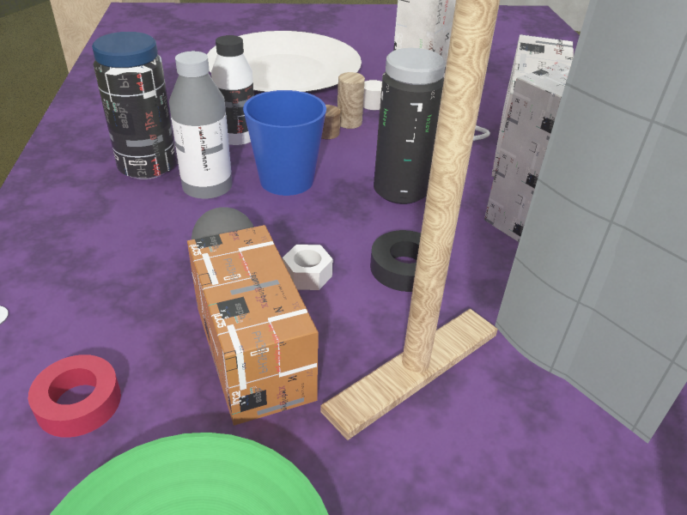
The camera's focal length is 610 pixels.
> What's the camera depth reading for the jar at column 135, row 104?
60.7 cm
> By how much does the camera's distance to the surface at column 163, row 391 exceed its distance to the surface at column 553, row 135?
17.6 cm
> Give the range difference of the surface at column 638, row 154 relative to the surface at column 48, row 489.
-14.4 cm
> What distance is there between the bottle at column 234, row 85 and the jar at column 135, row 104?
12.1 cm
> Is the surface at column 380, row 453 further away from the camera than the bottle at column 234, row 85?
No
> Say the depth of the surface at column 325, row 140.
75.0 cm
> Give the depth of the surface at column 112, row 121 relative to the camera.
62.3 cm
